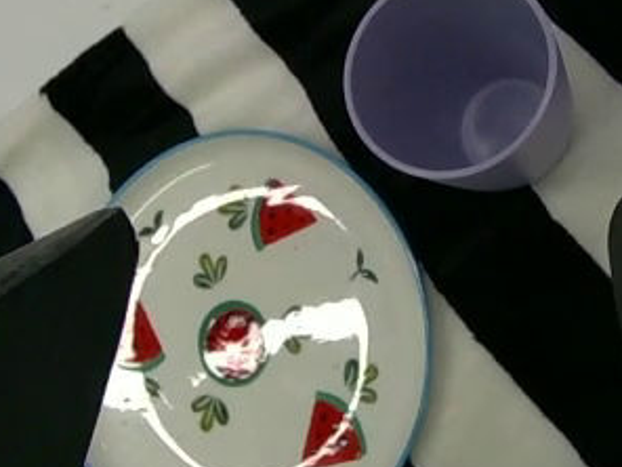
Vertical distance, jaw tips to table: 0.23 metres
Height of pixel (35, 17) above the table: 0.00 metres
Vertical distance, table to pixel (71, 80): 0.02 metres
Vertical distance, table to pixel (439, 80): 0.04 metres
